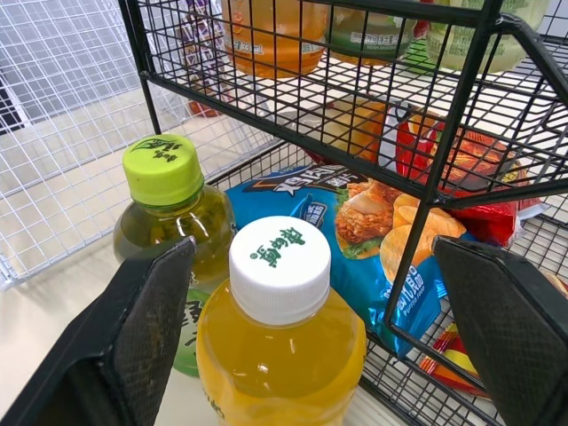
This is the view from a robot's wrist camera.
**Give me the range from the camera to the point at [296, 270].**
about 10 cm

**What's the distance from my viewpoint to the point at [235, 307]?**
about 11 cm

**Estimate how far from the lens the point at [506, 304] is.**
about 7 cm

